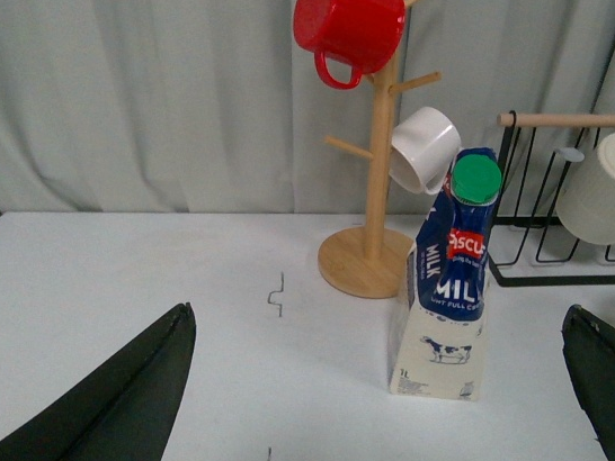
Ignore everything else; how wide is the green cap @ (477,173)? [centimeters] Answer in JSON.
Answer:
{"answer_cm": 3}
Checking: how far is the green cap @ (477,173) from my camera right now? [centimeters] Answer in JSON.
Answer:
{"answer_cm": 27}
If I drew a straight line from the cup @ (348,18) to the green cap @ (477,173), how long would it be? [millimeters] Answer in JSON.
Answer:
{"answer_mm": 155}
